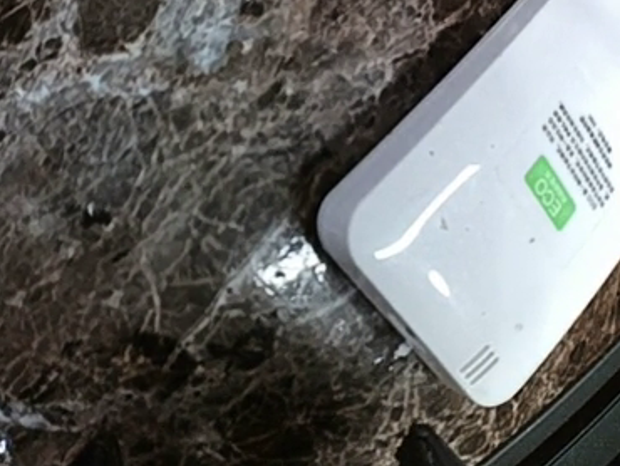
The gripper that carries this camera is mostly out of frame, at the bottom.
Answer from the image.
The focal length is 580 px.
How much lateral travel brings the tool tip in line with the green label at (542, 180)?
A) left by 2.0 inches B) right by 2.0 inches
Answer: B) right by 2.0 inches
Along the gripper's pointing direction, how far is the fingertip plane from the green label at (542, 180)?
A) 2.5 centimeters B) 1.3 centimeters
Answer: A) 2.5 centimeters
